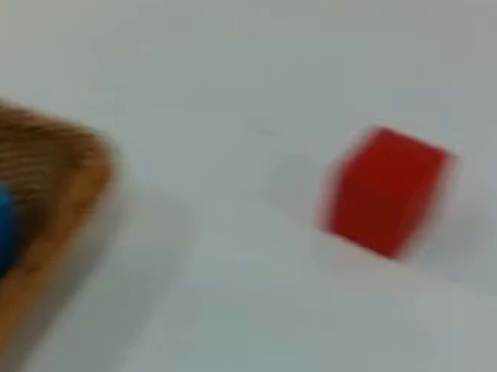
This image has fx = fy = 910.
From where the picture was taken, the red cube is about 49 cm away.
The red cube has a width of 5 cm.
